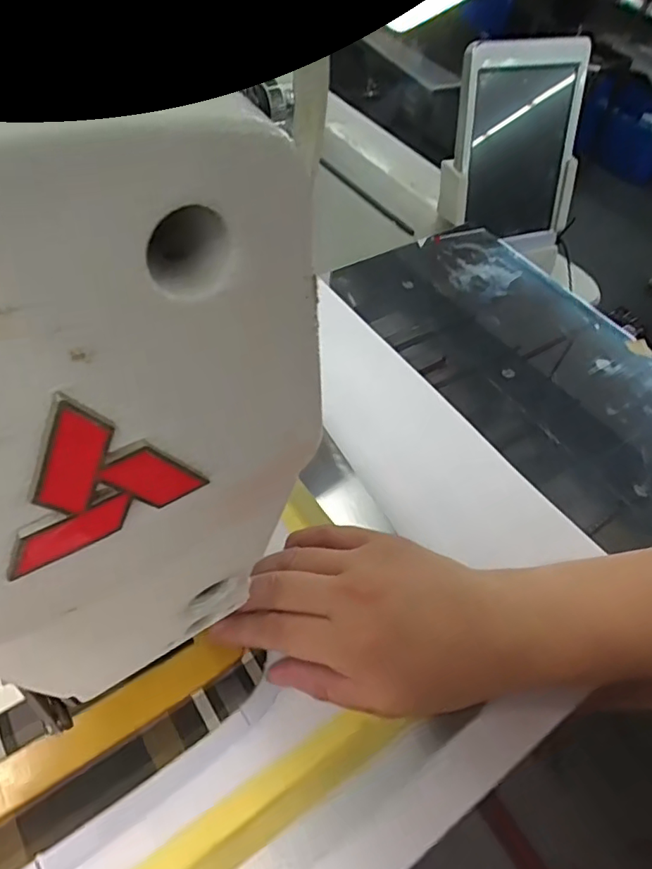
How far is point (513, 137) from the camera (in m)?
0.58
